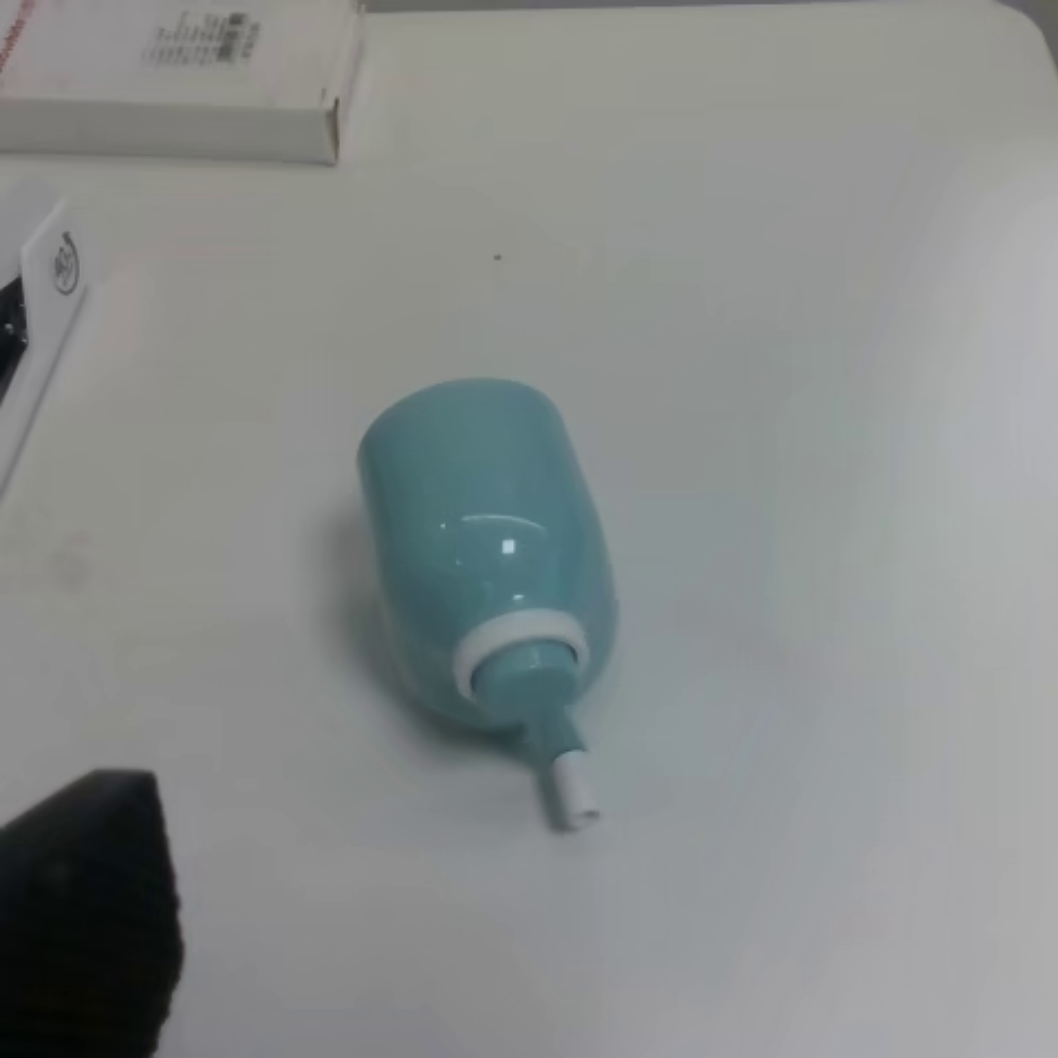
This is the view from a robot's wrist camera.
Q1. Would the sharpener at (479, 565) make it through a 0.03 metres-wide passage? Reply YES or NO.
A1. NO

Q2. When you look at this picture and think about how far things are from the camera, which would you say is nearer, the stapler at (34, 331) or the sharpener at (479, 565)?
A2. The sharpener.

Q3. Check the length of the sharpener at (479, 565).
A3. Estimated 0.114 metres.

